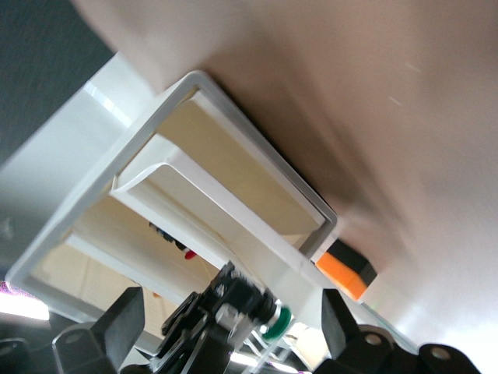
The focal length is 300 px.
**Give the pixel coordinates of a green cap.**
(280, 317)

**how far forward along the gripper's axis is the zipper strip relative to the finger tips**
This photo doesn't show any zipper strip.

